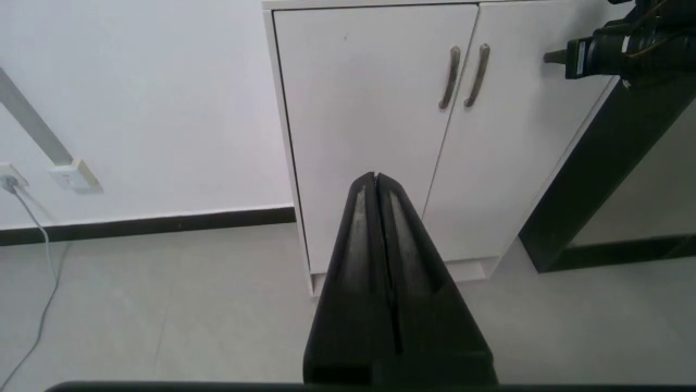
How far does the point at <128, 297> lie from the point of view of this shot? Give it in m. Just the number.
1.140
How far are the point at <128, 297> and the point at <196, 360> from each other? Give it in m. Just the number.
0.323
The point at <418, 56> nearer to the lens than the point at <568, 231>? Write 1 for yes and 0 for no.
1
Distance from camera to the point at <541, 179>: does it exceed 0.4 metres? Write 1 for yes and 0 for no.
1
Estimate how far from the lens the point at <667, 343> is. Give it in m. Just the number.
1.078
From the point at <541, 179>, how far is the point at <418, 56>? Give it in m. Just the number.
0.470
